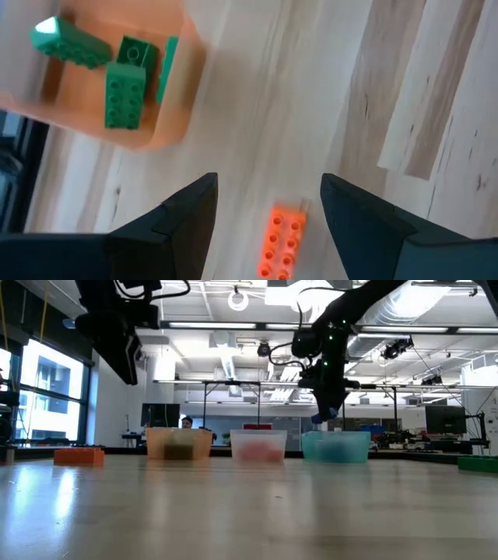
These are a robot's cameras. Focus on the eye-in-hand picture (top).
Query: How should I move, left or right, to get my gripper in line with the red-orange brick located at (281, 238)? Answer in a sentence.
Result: The answer is right.
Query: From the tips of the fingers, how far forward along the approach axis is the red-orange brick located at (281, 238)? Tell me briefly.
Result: 8.6 cm in the pointing direction.
